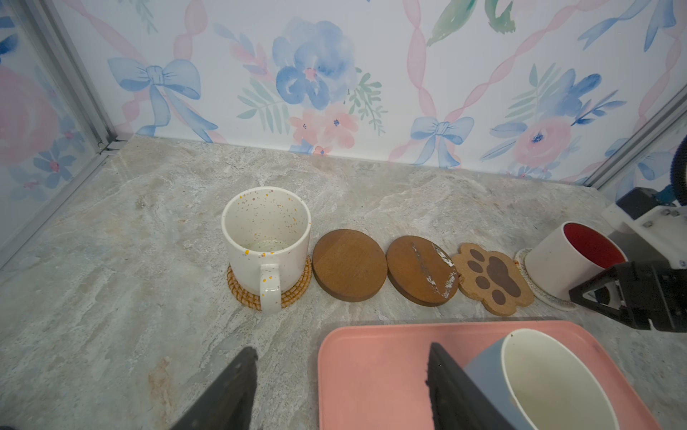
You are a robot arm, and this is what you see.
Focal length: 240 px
Tell me which way, left or right, the TCP should go for the speckled cream mug near (266, 217).
A) right B) left
Answer: B)
Identify the one nearer the gripper fingertips: the scratched brown coaster near (423, 275) or the red-lined white mug near (573, 253).
A) the red-lined white mug B) the scratched brown coaster
Answer: B)
How far to the side of the end effector does the paw-print coaster near (495, 284) lie?
A) left: 237mm B) right: 237mm
Answer: B)
gripper has to go right for the rattan coaster near (247, 297)?
A) No B) Yes
Answer: A)
How far from the camera would you say the speckled cream mug near (266, 217) is?
A) 299mm B) 183mm
Answer: A)
Forward distance along the gripper's axis, fingertips to the rattan coaster near (247, 297)?
A) 299mm B) 154mm
Answer: B)
After going 160mm forward, am I still short of the paw-print coaster near (495, 284)?
A) No B) Yes
Answer: B)
